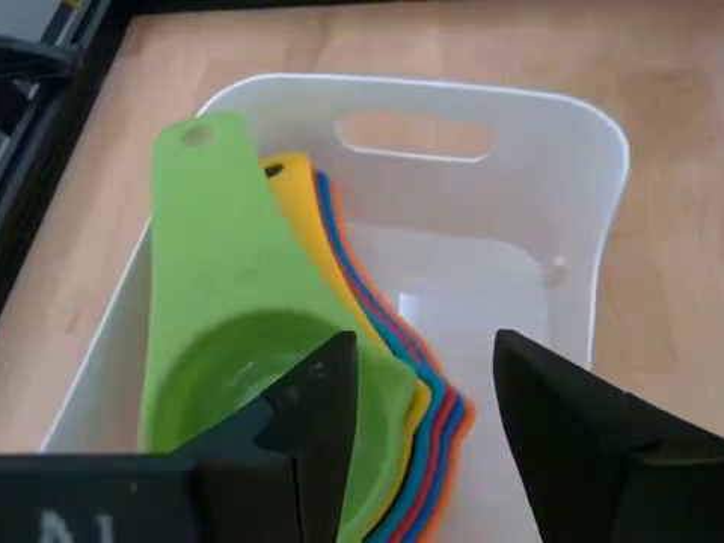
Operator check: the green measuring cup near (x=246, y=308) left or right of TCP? left
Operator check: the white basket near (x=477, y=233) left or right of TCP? right
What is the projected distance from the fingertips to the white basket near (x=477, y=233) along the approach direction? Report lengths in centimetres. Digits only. 11.2
